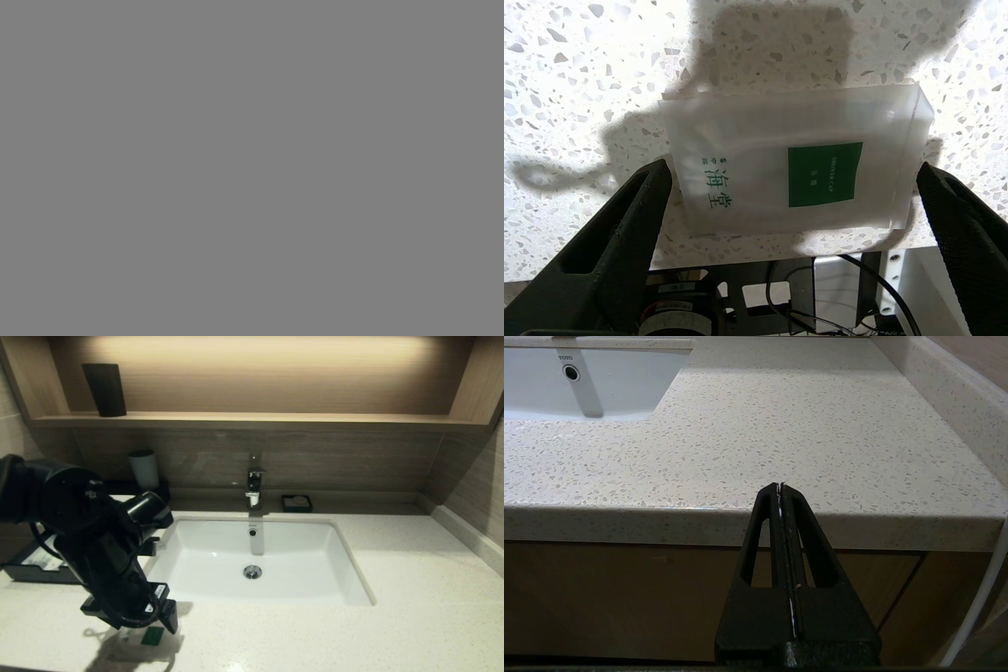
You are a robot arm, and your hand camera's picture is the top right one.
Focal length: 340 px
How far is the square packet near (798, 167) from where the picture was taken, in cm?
13.2 cm
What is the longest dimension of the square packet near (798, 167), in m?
0.098 m
